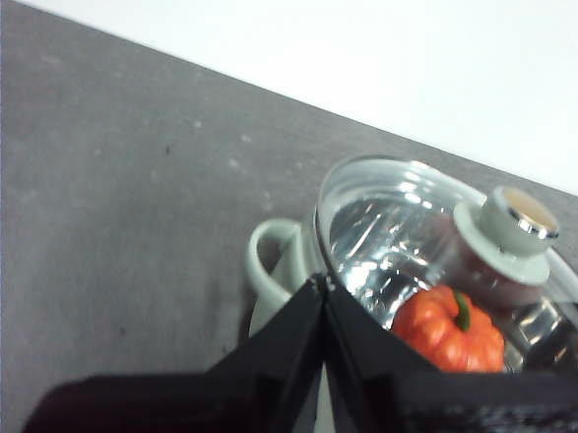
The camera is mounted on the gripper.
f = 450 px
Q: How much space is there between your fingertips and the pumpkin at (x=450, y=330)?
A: 19.2 cm
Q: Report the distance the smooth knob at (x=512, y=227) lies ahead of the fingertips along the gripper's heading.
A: 12.5 cm
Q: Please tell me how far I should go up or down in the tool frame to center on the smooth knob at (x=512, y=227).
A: 3.7 cm down
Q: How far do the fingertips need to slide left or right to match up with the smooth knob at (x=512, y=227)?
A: 11.1 cm right
